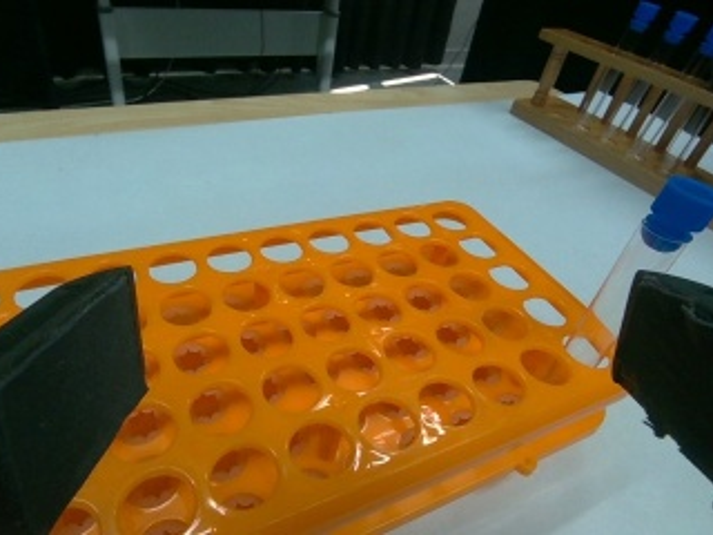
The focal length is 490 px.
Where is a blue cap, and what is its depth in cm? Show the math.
Pixel: (687, 203)
Endpoints: (658, 248), (701, 184)
Size in pixels = √((701 − 658)² + (248 − 184)²) = 77 px
Actual size ≈ 2.2 cm
Distance = focal length × actual size ÷ size in pixels = 490 × 2.2 ÷ 77 = 14.0 cm
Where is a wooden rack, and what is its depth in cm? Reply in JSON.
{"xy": [542, 110], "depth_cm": 49.4}
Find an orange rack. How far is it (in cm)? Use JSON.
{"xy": [366, 377], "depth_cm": 16.6}
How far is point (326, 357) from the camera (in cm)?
16.4
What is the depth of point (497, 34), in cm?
136.4
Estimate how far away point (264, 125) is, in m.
0.412
